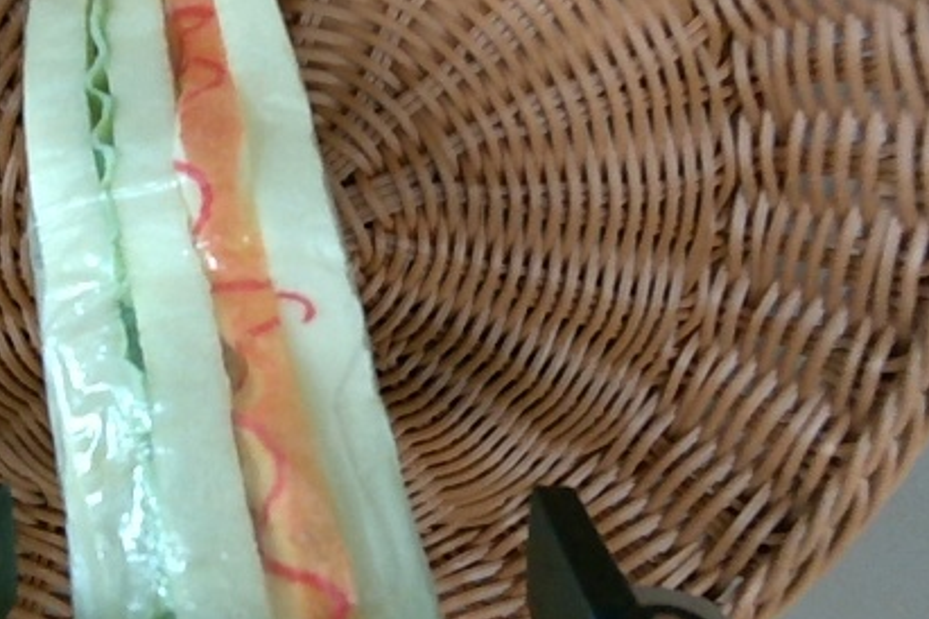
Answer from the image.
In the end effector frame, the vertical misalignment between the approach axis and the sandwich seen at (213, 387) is three centimetres up.
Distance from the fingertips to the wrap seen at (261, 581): five centimetres.
